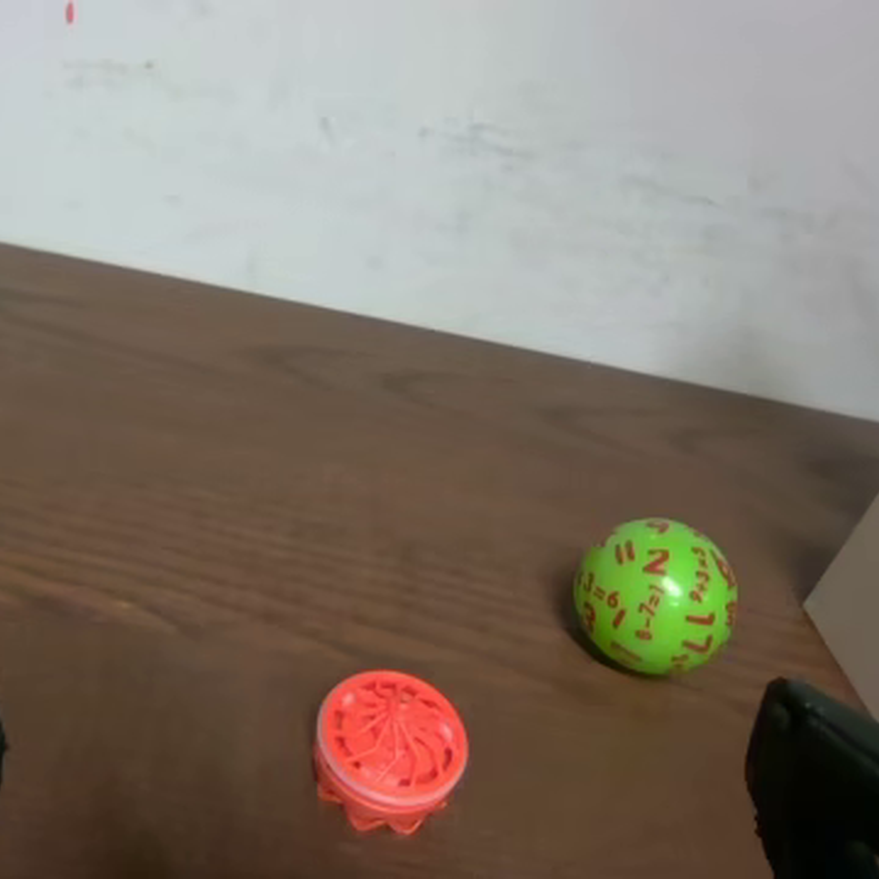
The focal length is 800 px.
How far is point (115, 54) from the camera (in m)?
0.502
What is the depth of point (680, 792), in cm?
30.1
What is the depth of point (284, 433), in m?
0.450
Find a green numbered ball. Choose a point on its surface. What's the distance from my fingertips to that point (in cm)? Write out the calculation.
Where the fingertips would meet: at (354, 722), depth ≈ 9.5 cm
Green numbered ball: at (658, 582), depth ≈ 31.6 cm
Ahead = object depth - fingertip depth = 31.6 - 9.5 = 22.1 cm
Right of the fingertips ≈ 11.9 cm
Down from the fingertips ≈ 2.3 cm
Distance = √(ahead² + right² + down²) = √(22.1² + 11.9² + 2.3²) = 25.2 cm
